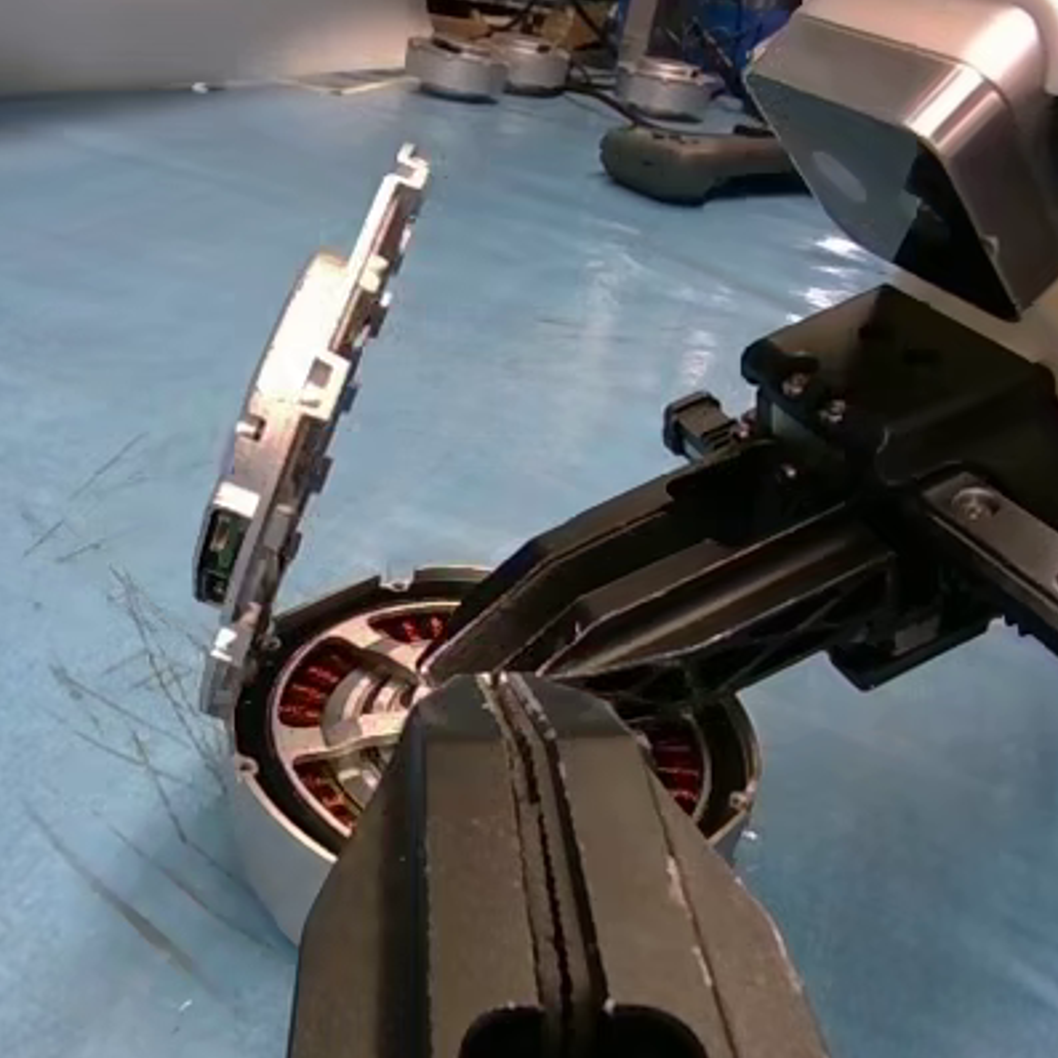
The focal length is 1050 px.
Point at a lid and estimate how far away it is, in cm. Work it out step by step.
Location: (278, 462)
Edges: (245, 406), (333, 438)
Apparent size = √((333 - 245)² + (438 - 406)²) = 94 px
Physical size ≈ 1.1 cm
Distance from the camera = focal length · physical size / apparent size = 1050 · 1.1 / 94 = 12.3 cm
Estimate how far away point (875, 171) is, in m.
0.138
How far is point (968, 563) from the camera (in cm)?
14.7
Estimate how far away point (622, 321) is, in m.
0.472
